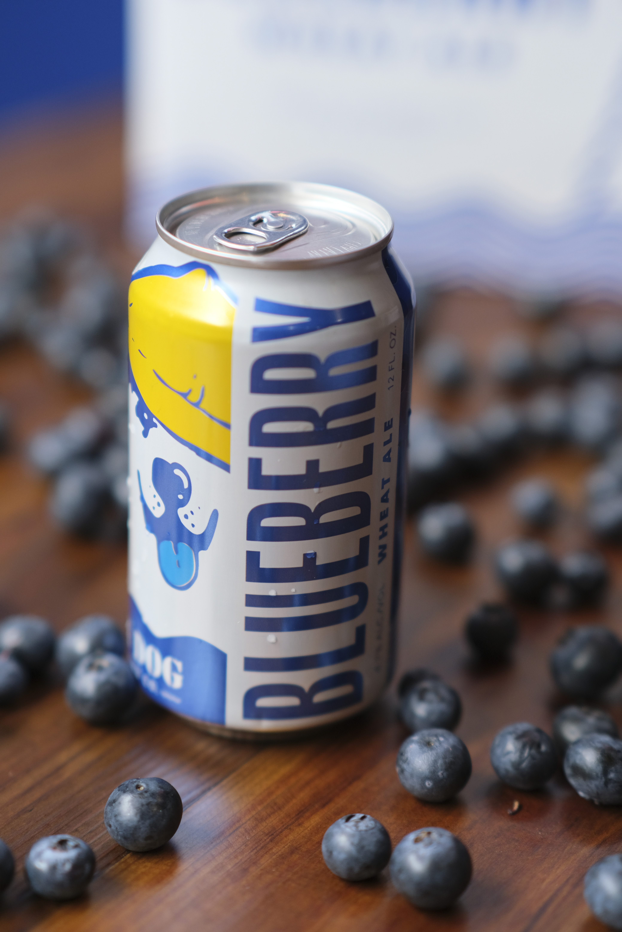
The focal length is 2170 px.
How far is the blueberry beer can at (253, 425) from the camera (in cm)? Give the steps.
Opposite edges: (271, 181), (271, 735)
True size ≈ 13.2 cm
Size in pixels = 735 − 181 = 554 px
Distance = focal length × true size ÷ size in pixels = 2170 × 13.2 ÷ 554 = 51.7 cm
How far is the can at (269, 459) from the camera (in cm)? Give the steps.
Opposite edges: (262, 181), (262, 737)
True size ≈ 13.2 cm
Size in pixels = 737 − 181 = 556 px
Distance = focal length × true size ÷ size in pixels = 2170 × 13.2 ÷ 556 = 51.5 cm
